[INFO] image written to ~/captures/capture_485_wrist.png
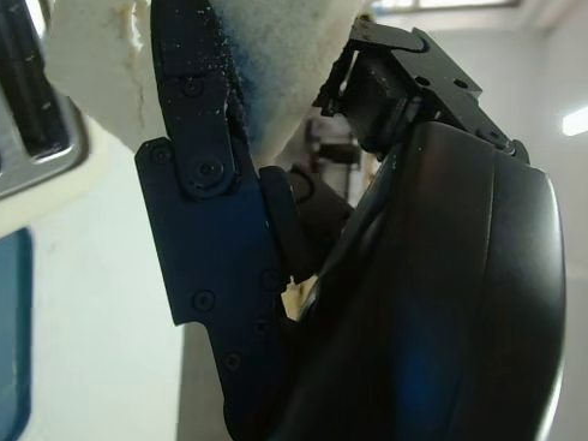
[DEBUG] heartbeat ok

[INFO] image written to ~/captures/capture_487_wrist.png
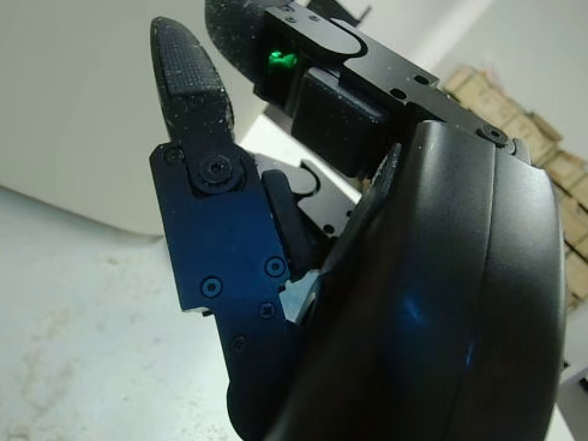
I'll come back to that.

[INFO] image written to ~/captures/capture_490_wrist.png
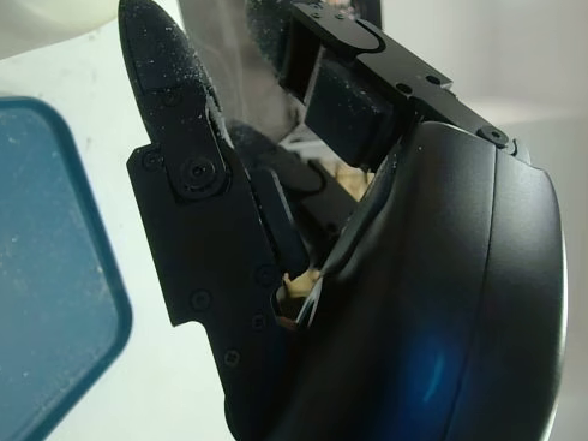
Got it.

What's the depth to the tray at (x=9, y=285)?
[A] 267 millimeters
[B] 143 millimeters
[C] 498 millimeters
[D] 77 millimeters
[A]
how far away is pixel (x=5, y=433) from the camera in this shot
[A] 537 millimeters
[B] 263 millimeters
[B]
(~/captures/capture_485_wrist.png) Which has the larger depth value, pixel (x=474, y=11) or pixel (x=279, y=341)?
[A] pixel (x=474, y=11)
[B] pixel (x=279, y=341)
[A]
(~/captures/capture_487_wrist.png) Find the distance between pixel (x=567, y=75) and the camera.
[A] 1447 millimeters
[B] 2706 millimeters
[B]
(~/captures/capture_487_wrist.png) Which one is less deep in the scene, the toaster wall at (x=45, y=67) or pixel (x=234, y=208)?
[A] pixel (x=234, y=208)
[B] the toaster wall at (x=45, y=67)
[A]
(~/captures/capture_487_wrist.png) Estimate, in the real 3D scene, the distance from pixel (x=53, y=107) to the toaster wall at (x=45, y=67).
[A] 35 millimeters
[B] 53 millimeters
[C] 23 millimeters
[C]
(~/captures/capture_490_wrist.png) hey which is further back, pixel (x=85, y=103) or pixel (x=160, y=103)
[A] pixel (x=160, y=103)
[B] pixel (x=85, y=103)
[B]
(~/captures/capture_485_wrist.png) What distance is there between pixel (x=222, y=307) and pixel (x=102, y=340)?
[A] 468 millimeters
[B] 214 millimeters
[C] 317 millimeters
[A]
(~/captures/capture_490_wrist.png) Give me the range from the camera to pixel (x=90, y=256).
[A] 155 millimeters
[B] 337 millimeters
[B]
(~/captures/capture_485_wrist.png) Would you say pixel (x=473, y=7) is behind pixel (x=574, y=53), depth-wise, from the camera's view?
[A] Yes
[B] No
[A]
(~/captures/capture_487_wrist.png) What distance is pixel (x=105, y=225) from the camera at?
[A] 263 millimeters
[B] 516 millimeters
[A]
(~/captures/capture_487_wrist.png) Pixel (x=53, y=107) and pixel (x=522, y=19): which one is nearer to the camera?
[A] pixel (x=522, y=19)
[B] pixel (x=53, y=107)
[B]
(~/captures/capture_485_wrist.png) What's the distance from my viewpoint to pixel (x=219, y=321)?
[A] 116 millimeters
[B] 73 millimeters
[B]
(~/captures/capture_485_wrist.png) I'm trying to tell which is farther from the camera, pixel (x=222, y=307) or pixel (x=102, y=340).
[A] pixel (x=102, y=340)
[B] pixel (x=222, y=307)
[A]
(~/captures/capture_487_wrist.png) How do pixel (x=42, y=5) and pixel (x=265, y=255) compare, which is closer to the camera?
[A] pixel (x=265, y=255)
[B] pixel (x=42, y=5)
[A]
